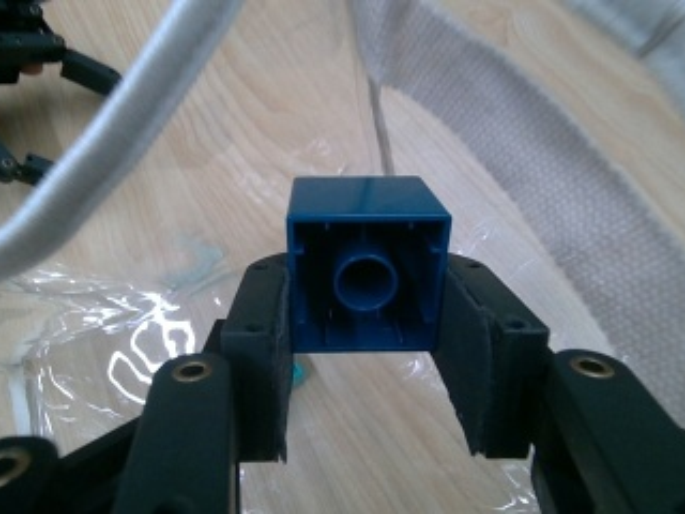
How far does the camera sit from the spot at pixel [309, 324] (inches)?
About 4.3 inches.
Determine whether the spot at pixel [561, 31] or the spot at pixel [628, 414] is closer to the camera.
The spot at pixel [628, 414].
Estimate the distance that separates the spot at pixel [108, 78] and the spot at pixel [628, 414]. Measure in inches.
About 13.7 inches.
the camera and the spot at pixel [442, 258] more than 6 inches apart? Yes or no?
No.
Camera distance of the spot at pixel [131, 290] (inches)?
About 10.7 inches.
